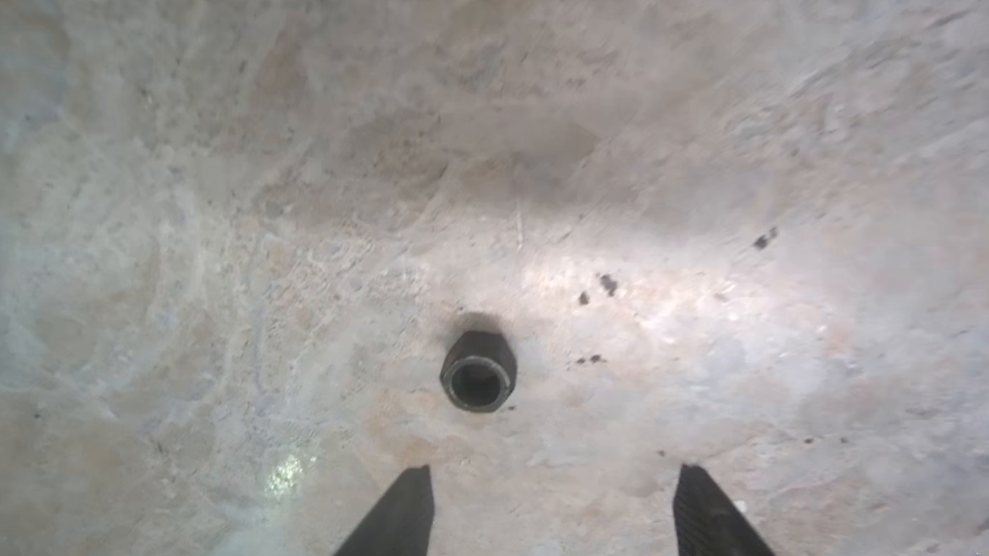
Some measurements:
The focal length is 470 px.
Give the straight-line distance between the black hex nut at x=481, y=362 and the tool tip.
0.050 m.
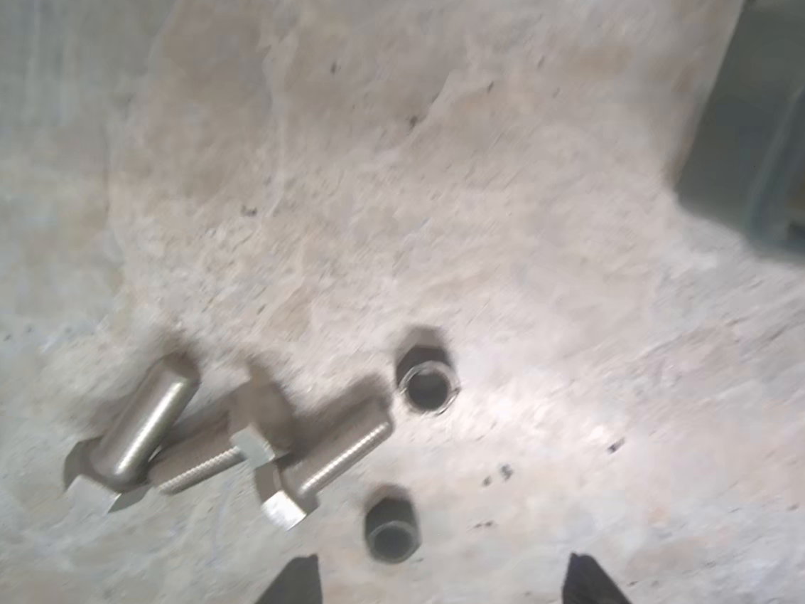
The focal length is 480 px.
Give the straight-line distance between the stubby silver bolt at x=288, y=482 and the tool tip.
0.091 m.
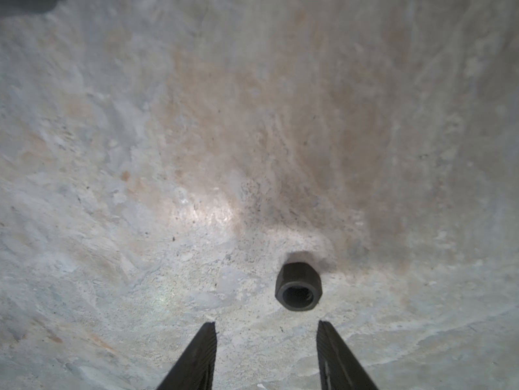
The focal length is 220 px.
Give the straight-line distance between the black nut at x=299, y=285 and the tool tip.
0.025 m.
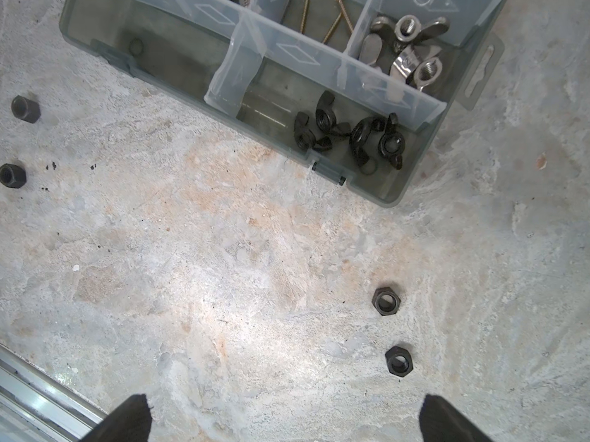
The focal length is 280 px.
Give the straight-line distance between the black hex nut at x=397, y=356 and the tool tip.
0.185 m.
